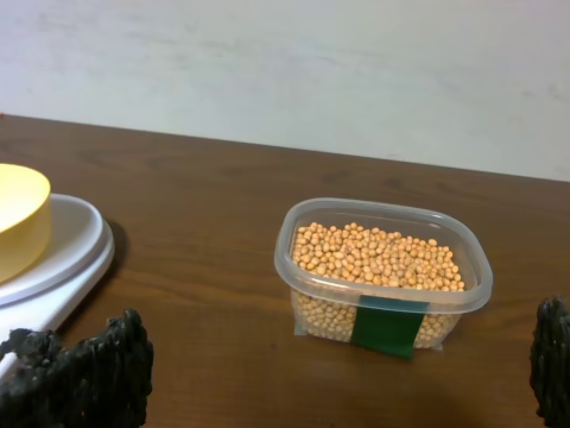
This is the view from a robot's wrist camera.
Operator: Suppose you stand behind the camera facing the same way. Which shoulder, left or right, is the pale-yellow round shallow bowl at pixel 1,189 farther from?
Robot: right
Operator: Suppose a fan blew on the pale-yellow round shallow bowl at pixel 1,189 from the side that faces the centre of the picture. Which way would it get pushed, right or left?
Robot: left
